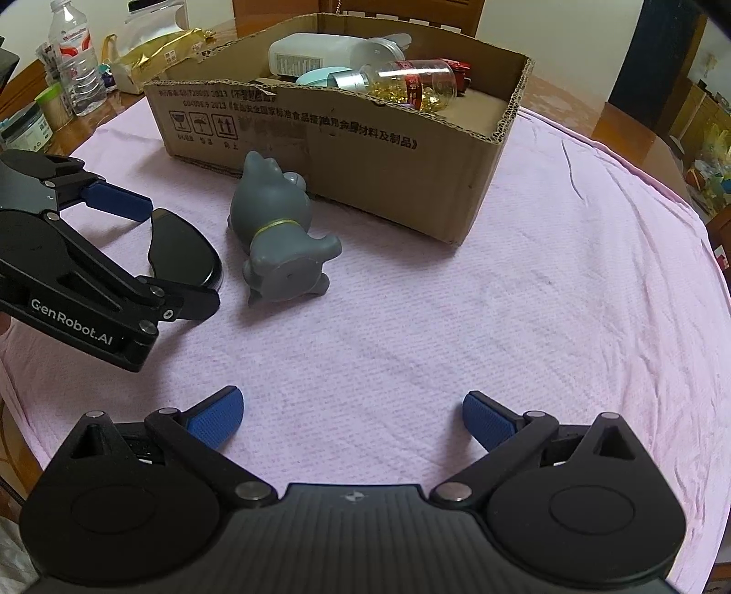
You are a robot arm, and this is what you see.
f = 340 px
depth from camera for the point at (153, 177)
Options: 23 cm | 13 cm | 8 cm | 4 cm
-> 23 cm
depth from camera for the point at (235, 228)
Options: 17 cm | 49 cm | 24 cm | 34 cm
-> 17 cm
depth from camera for the point at (424, 305)
Options: 18 cm | 10 cm | 5 cm | 32 cm
-> 18 cm
depth from camera for the point at (390, 75)
Options: 34 cm | 20 cm
-> 20 cm
depth from camera for the point at (427, 339)
Options: 26 cm | 17 cm
-> 17 cm
